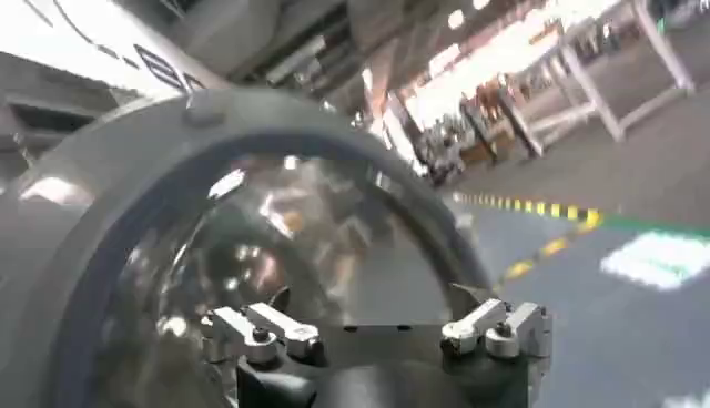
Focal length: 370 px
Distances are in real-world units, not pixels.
the spot at (318,42) distance from the spot at (619,251) = 585 cm.
measured depth of the spot at (651,276) = 109 cm.
camera depth of the spot at (688,244) = 112 cm.
the spot at (235,34) → the spot at (688,244) length = 508 cm.
farther item, the spot at (619,251) vs the spot at (652,306) = The spot at (619,251).
depth of the spot at (235,34) = 477 cm.
the spot at (318,42) distance to camera = 613 cm.
spatial distance the spot at (195,38) to the spot at (652,306) = 498 cm.
